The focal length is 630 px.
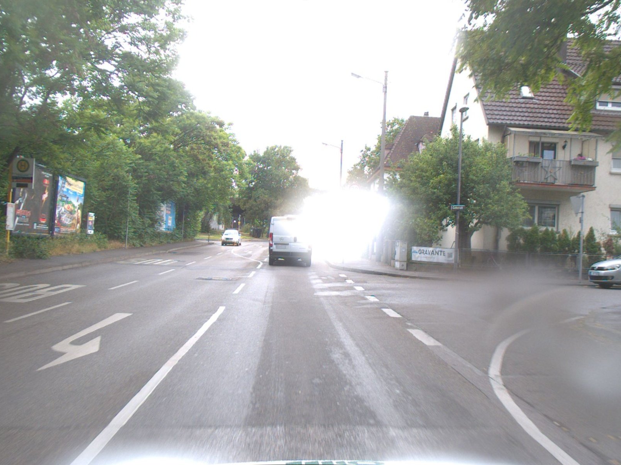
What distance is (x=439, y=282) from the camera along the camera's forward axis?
2278 centimetres

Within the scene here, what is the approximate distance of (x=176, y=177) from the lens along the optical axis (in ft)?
127

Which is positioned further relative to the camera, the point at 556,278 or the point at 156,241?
the point at 156,241

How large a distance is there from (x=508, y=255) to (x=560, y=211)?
212 inches

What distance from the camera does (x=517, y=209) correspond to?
26935 millimetres

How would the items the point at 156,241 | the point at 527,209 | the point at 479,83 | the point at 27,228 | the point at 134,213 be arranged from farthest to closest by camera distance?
the point at 156,241, the point at 134,213, the point at 527,209, the point at 27,228, the point at 479,83

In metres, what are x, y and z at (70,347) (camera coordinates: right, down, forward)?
(-3.14, 1.44, 8.18)

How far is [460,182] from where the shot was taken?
2464cm

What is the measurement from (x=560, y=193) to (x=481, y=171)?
5993 millimetres

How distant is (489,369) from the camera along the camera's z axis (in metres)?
7.38

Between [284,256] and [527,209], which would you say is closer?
[527,209]

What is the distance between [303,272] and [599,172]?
14144 millimetres

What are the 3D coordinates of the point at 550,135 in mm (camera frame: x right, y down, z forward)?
(9971, -3846, 26097)

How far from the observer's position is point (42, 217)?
25.3 m

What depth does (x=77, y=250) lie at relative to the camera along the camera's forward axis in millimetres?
27903

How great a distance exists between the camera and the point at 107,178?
32.1m

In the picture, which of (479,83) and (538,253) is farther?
(538,253)

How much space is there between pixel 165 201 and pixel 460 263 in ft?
86.6

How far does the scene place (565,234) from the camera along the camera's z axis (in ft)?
92.7

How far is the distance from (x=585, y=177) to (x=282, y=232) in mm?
13408

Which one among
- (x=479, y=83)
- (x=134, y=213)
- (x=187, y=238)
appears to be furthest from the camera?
(x=187, y=238)

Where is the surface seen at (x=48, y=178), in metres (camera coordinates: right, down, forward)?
(-10.72, -2.12, 25.50)

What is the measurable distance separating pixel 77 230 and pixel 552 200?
71.4 feet
